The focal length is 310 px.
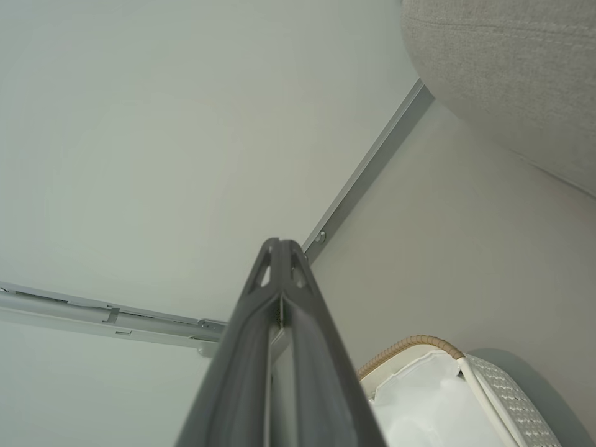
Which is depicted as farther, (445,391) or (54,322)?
(54,322)

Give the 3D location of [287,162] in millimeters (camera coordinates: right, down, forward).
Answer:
(-23, -137, 692)

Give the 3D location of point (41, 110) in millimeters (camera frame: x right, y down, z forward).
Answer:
(-456, -203, 493)

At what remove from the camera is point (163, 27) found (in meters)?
0.484

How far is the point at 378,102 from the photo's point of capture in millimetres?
661

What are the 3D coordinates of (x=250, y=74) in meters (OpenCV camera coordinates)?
(-0.089, -0.281, 0.566)

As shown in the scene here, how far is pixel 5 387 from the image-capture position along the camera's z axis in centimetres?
52.2

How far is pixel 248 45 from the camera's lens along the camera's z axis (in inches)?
21.17

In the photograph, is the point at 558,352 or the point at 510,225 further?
the point at 510,225

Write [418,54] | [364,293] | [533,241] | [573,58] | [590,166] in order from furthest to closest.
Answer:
[364,293]
[533,241]
[418,54]
[590,166]
[573,58]

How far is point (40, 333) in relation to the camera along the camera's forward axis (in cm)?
62.9

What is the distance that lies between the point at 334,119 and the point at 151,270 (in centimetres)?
59.0

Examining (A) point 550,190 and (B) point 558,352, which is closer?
(B) point 558,352

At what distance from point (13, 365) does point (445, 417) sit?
2.601 ft

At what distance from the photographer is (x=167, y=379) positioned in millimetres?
710

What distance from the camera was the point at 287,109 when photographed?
2.044ft

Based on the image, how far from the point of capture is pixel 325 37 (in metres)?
0.563

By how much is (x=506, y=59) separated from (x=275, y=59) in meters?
0.433

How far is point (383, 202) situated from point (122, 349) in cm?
72.4

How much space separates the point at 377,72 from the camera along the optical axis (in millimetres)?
623

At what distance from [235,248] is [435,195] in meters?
0.484

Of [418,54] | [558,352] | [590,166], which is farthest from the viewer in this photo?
[558,352]

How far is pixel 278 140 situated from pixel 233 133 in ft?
0.318
